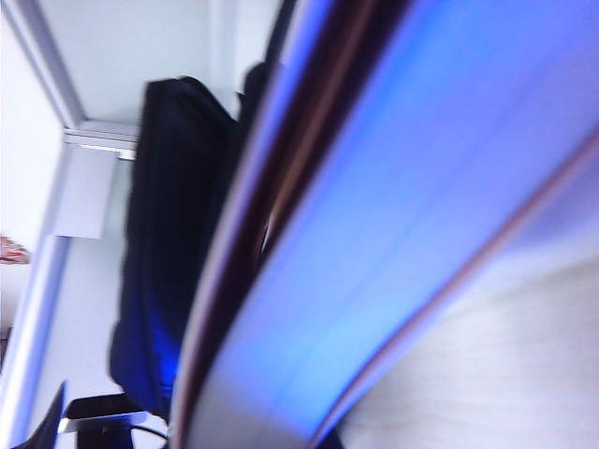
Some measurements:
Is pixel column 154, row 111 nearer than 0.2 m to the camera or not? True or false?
False.

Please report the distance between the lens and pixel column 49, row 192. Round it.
0.75 m.

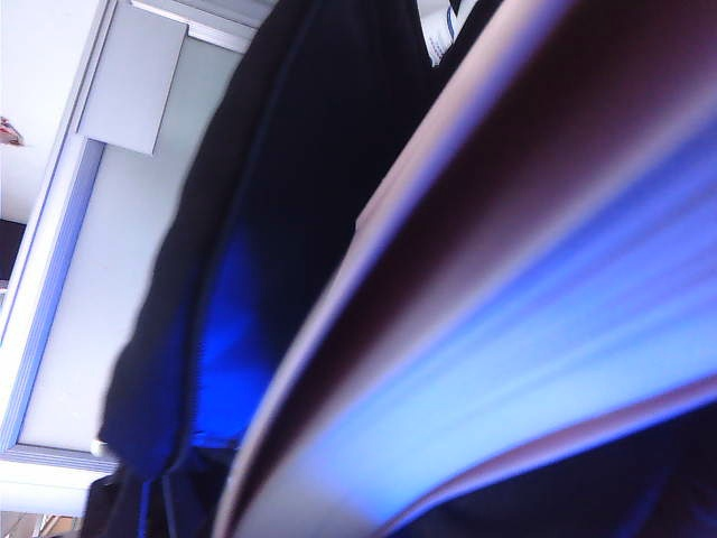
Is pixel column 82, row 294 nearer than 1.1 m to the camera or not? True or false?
True.

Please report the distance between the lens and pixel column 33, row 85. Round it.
0.64 m.

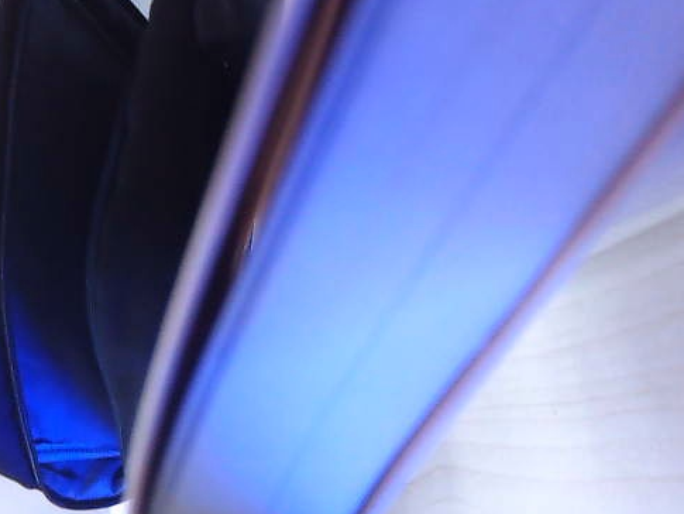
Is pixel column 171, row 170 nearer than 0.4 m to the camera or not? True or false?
True.

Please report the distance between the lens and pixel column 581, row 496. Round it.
0.18 m.

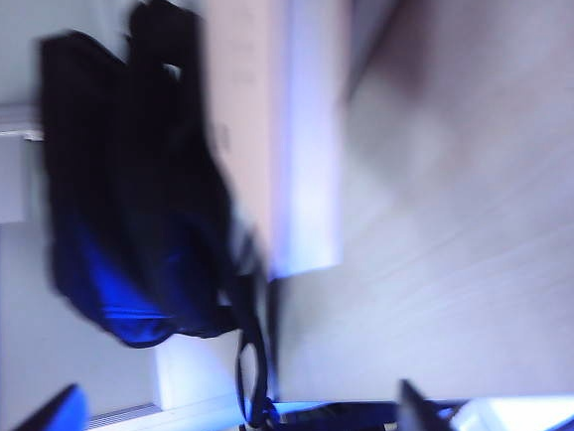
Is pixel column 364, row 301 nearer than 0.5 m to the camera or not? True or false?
True.

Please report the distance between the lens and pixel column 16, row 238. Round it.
0.81 m.

